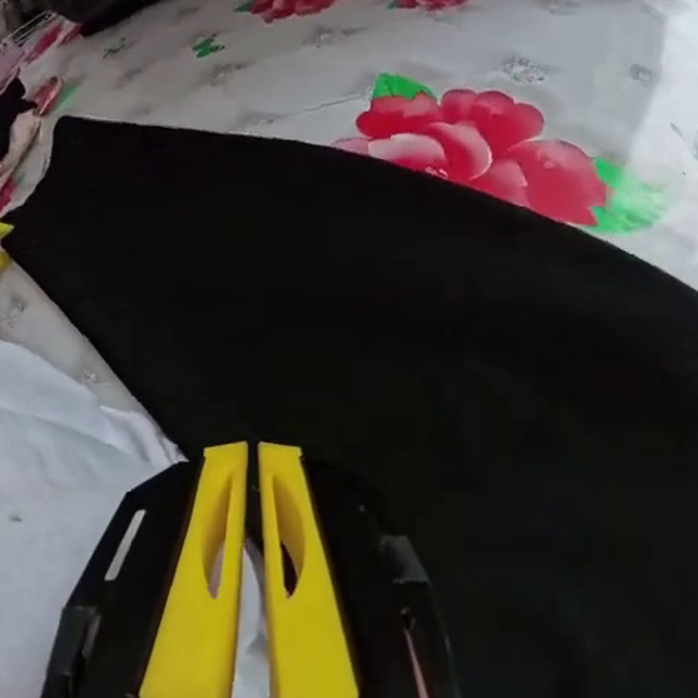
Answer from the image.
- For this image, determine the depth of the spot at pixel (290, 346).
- 281 mm
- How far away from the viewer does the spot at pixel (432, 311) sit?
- 267 mm
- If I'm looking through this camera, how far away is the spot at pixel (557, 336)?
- 247 mm
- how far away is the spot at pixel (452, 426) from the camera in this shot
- 244 mm
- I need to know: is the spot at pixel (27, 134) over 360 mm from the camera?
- Yes
